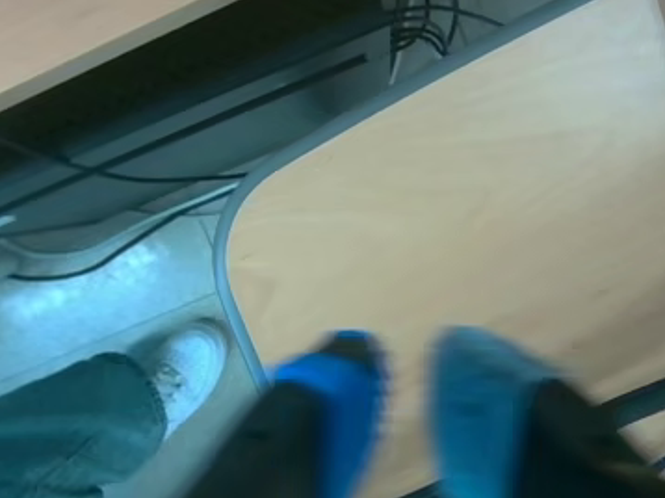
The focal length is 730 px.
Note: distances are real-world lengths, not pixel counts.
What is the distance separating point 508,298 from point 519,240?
0.03m

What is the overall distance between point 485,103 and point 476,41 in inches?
1.10

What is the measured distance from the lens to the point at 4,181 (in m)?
0.57

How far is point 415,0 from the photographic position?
3.446ft

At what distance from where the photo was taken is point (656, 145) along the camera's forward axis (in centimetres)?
34.2

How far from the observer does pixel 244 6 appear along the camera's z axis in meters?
0.52

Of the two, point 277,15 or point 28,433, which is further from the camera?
point 28,433

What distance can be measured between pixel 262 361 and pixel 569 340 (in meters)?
0.15

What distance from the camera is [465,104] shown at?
346 mm

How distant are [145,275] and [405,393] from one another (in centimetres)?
83.5

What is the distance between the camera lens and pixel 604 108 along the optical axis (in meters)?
0.34

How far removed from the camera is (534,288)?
351mm

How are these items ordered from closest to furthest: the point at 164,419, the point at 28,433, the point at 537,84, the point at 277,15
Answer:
the point at 537,84, the point at 277,15, the point at 28,433, the point at 164,419

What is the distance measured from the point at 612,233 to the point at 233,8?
30.6 cm

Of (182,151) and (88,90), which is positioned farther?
(182,151)

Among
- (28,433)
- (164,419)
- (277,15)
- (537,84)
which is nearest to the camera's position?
(537,84)

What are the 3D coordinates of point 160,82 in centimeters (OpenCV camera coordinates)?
(-12.1, -11.6, 53.3)

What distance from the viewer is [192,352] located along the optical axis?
1.08 meters

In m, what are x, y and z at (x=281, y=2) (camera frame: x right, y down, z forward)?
(-0.035, -0.166, 0.520)

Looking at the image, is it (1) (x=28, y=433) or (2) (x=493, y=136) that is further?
(1) (x=28, y=433)

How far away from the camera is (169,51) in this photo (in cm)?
52.5

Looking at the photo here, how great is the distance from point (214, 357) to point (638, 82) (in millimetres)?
857

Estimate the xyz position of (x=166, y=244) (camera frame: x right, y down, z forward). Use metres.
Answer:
(-0.252, -0.005, 1.123)
